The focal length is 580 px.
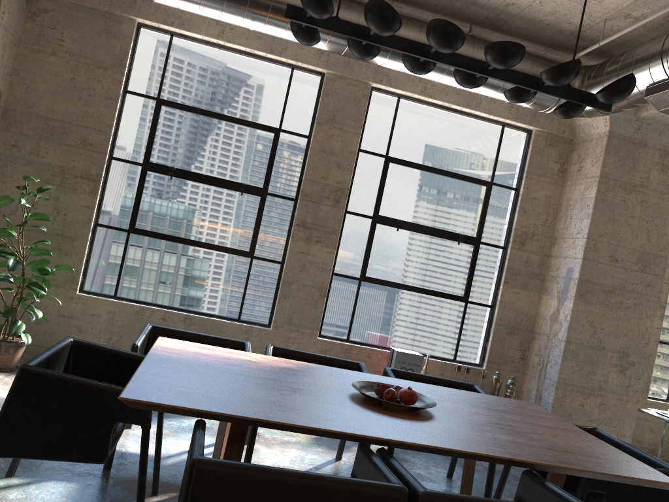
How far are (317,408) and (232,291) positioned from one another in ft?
10.4

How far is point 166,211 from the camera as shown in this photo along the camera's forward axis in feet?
17.8

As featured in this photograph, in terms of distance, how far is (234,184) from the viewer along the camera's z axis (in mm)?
5509

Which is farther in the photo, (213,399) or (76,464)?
(76,464)

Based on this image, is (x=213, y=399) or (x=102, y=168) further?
(x=102, y=168)

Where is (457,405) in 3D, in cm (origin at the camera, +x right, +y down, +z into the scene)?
(68, 85, 319)

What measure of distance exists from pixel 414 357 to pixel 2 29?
447 cm

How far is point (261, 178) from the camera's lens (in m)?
5.57

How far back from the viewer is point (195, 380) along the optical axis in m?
2.54

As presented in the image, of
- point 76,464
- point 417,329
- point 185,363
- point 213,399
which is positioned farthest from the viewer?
point 417,329

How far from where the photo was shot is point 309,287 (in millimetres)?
5601

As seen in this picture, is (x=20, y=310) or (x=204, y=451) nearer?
(x=204, y=451)

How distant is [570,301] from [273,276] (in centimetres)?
286

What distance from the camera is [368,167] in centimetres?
576

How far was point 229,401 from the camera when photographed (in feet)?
7.66

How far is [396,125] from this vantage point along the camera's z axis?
580cm

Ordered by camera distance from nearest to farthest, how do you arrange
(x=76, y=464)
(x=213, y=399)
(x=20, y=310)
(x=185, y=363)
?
(x=213, y=399) → (x=185, y=363) → (x=76, y=464) → (x=20, y=310)

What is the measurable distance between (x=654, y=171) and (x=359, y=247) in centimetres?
295

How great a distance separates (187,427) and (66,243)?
2152 mm

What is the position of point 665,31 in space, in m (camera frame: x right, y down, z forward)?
(2.71, -1.80, 4.75)

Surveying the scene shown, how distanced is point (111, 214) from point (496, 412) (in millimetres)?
3826

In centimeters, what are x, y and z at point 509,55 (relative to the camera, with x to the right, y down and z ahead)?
(83, -92, 274)

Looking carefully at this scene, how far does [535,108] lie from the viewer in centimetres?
545
